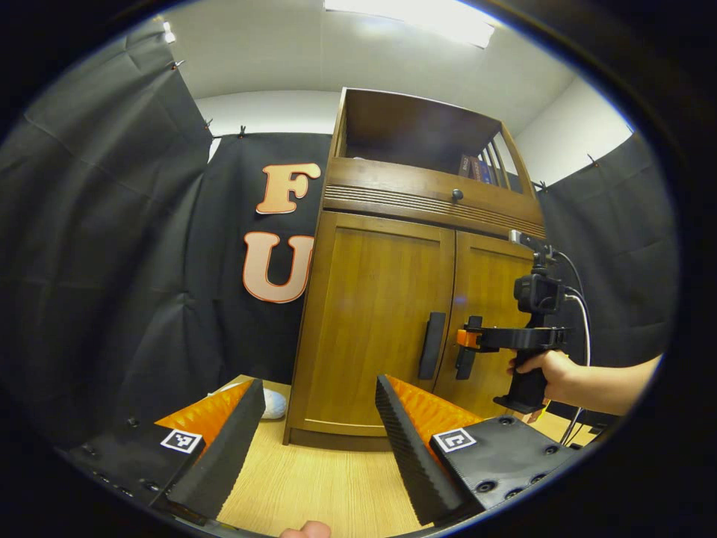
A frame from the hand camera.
In three-dimensional space, how far apart are pixel 228,193 and the wooden shoe cabinet at 365,314? Tell me briefly.
=> Somewhere around 0.910 meters.
Between the wooden shoe cabinet at 365,314 and pixel 311,226, which is further from where the shot was taken? Tell me briefly.
=> Pixel 311,226 sits farther back.
Does the small knob at 457,195 lie farther from the camera than pixel 228,193? Write 1 for yes and 0 for no.
=> 0
Could you figure out which of pixel 303,347 and pixel 298,267 is farther away? Tell me briefly.
=> The more distant is pixel 298,267.
Find out if pixel 278,137 is farther than 0.62 meters from the camera
Write 1 for yes and 0 for no.
=> 1
Give me the range from the camera to pixel 160,402. Tell me briefly.
=> Its depth is about 0.507 meters.
